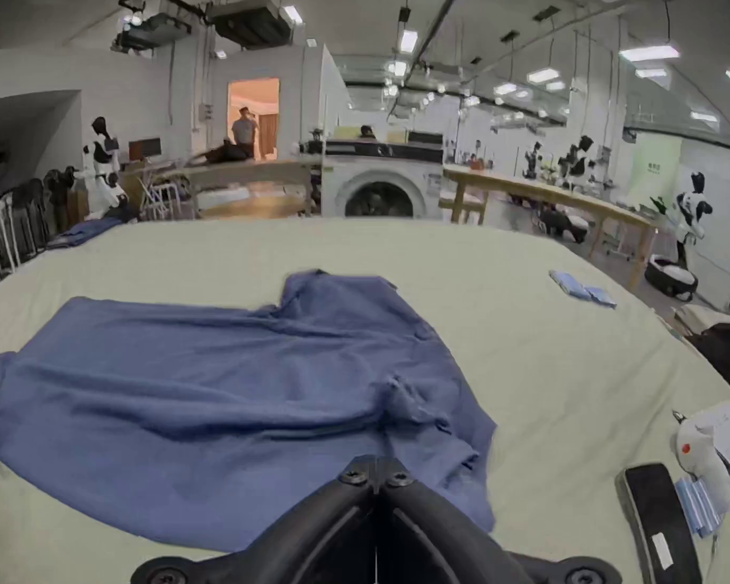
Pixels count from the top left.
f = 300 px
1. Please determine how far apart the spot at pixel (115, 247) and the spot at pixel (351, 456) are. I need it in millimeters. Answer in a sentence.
The Euclidean distance from the spot at pixel (115, 247) to the spot at pixel (351, 456) measures 806 mm.
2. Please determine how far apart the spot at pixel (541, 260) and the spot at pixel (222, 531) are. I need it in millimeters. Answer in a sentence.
The Euclidean distance from the spot at pixel (541, 260) to the spot at pixel (222, 531) measures 755 mm.
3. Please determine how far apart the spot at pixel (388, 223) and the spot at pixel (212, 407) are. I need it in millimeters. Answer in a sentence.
The Euclidean distance from the spot at pixel (388, 223) to the spot at pixel (212, 407) measures 690 mm.
